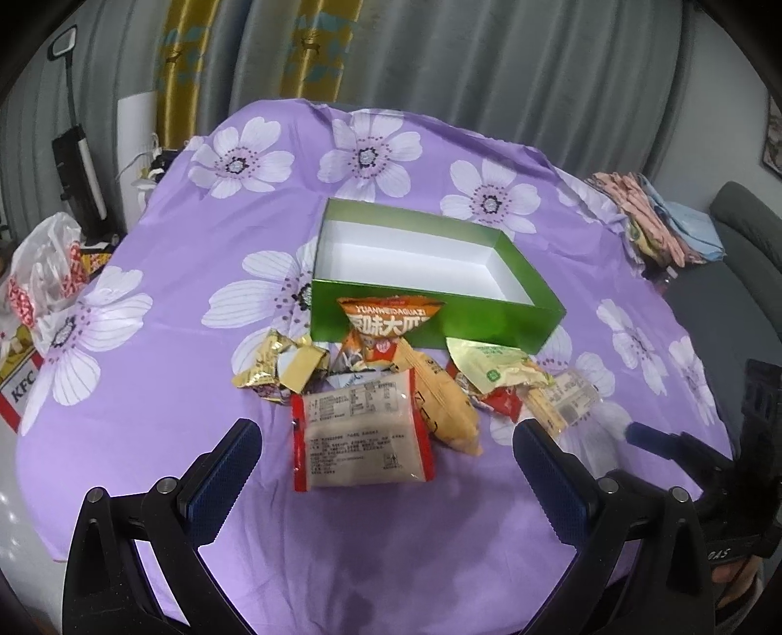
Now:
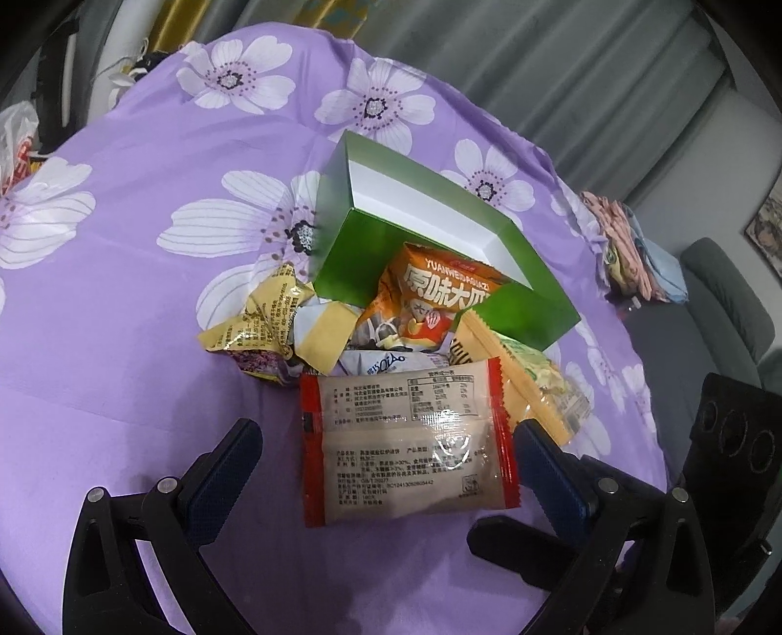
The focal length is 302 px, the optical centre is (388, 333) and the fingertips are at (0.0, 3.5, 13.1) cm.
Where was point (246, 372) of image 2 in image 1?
[263, 398]
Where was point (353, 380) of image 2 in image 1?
[321, 395]
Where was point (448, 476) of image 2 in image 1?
[373, 453]
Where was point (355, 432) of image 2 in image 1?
[318, 427]
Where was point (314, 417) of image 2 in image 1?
[300, 420]
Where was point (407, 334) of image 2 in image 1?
[367, 359]
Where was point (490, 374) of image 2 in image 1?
[410, 380]
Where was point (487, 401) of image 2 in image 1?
[408, 399]
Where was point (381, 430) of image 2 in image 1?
[333, 424]
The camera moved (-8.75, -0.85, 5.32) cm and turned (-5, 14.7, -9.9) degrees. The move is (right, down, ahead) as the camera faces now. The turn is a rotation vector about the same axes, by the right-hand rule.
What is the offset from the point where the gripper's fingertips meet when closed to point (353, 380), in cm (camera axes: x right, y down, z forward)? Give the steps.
Same point in image 1: (321, 395)
Lens distortion: small
With the camera's turn undone = (321, 395) rotated by (5, -14.7, 9.9) degrees = (226, 352)
Shift in x = 226 − 353 = -127 px
Pixels from centre = 226 − 388 = -162 px
Depth = (focal length × move right − pixels from centre × move ahead) ÷ shift = (302 × (-8.75) − (-162) × 5.32) ÷ (-127) = (-2642.5 − (-861.84)) ÷ (-127) = -1780.66 ÷ (-127) = 14.0 cm
Right of the camera = (x − centre x) × depth ÷ focal length = (353 − 388) × 14.0 ÷ 302 = -1.6 cm
Down from the camera = (y − centre y) × depth ÷ focal length = (380 − 333) × 14.0 ÷ 302 = 2.2 cm
Offset = (right, down, depth) − fingertips = (-1.6, 2.2, 14.0) − (0.0, 3.5, 13.1) = (-1.6, -1.3, 0.9) cm
Would the fingertips close on that exact spot? maybe
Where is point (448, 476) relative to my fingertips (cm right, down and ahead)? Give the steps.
Same point in image 1: (373, 453)
Lens distortion: small
With the camera's turn undone = (373, 453) rotated by (5, -14.7, 9.9) degrees = (275, 418)
Shift in x = 275 − 448 = -173 px
Pixels from centre = 275 − 388 = -113 px
Depth = (focal length × move right − pixels from centre × move ahead) ÷ shift = (302 × (-8.75) − (-113) × 5.32) ÷ (-173) = (-2642.5 − (-601.16)) ÷ (-173) = -2041.34 ÷ (-173) = 11.8 cm
Right of the camera ≈ 2.6 cm
Down from the camera ≈ 6.1 cm
Offset = (right, down, depth) − fingertips = (2.6, 6.1, 11.8) − (0.0, 3.5, 13.1) = (2.6, 2.6, -1.3) cm
Would the fingertips close on that exact spot? no
